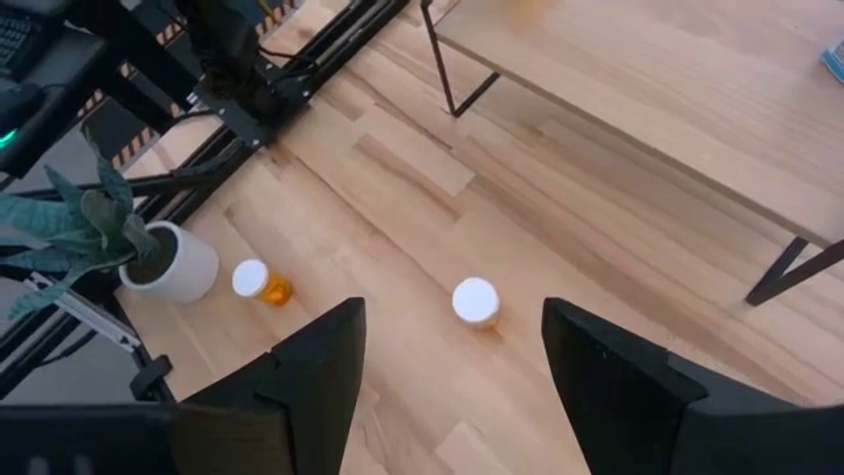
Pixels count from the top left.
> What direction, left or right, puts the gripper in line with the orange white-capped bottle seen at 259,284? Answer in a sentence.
Compared with the jaws, the orange white-capped bottle seen at 259,284 is off to the left.
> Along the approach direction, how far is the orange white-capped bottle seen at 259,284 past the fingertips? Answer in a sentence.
Counting only the direction the gripper points, the orange white-capped bottle seen at 259,284 is ahead of the jaw tips by 340 millimetres.
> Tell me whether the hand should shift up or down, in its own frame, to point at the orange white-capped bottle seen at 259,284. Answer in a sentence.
To aim directly at the orange white-capped bottle seen at 259,284, the end effector must shift, in its own frame, down.
